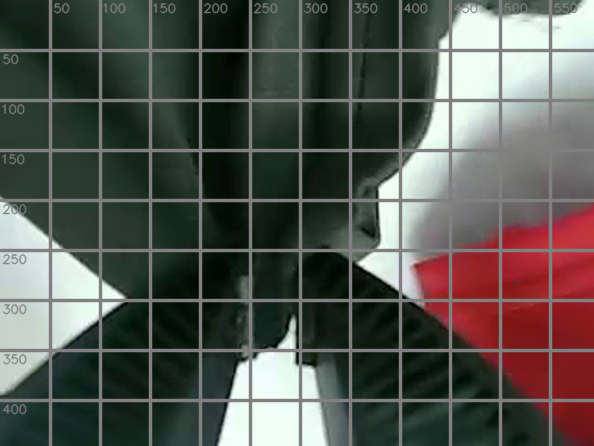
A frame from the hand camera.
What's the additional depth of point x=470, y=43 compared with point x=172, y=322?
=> Just about 0.078 m.
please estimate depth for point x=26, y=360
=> Estimated at 0.247 m.
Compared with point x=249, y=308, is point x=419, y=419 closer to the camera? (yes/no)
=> yes
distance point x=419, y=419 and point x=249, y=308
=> approx 0.040 m
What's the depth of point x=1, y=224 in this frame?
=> It's about 0.224 m away.
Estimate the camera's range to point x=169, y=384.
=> It's roughly 0.100 m from the lens.
